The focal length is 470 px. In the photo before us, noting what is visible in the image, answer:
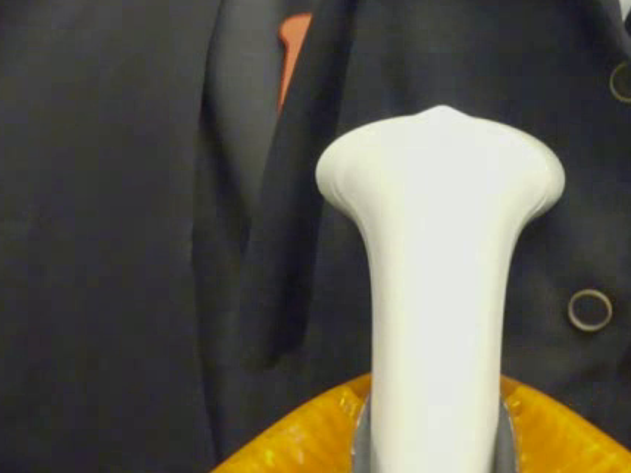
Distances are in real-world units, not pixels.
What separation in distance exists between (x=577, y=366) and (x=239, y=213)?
0.64m

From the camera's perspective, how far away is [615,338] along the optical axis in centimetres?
17.2

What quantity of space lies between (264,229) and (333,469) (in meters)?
0.20

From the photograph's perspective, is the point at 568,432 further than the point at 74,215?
No

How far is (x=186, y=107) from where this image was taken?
2.238ft

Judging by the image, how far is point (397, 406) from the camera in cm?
10.9

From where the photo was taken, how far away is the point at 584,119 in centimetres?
17.7

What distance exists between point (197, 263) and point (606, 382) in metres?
0.67

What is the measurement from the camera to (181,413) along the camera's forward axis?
75.0 cm

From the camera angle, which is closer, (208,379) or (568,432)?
(568,432)

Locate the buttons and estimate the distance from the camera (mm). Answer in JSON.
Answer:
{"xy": [590, 309], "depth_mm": 178}

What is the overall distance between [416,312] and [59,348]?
0.69m

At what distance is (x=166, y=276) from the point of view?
2.335 ft

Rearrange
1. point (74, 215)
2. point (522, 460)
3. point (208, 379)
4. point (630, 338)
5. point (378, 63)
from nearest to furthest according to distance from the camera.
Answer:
point (522, 460) → point (630, 338) → point (378, 63) → point (74, 215) → point (208, 379)

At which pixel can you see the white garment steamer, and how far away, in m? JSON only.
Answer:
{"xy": [434, 316], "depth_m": 0.117}

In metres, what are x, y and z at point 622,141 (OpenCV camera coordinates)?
(0.130, -0.045, 0.168)

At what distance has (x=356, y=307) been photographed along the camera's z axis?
24.7 cm

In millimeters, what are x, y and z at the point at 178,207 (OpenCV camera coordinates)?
(-212, -45, 704)

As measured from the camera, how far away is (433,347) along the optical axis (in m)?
0.11
